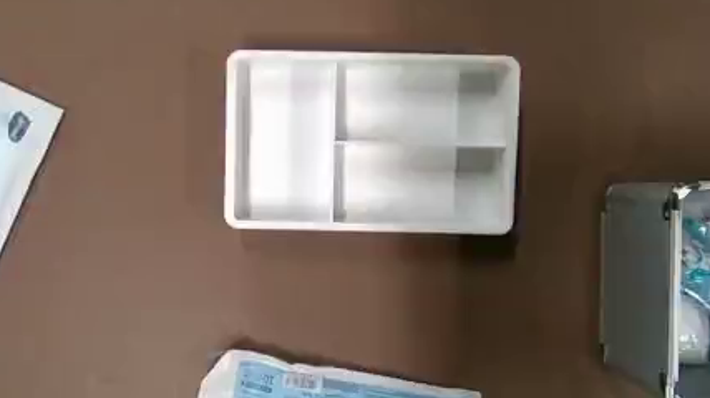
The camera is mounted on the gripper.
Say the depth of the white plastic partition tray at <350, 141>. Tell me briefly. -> 55.2 cm or so.
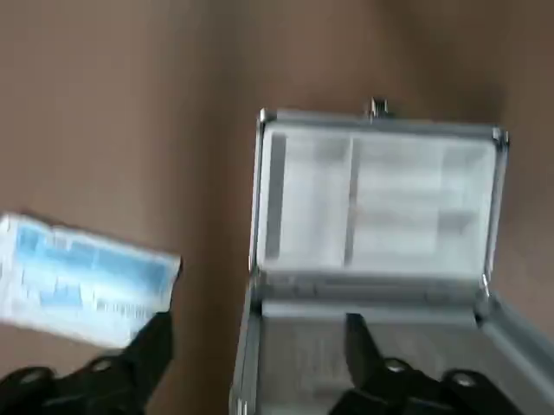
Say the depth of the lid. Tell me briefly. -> 35.2 cm or so.
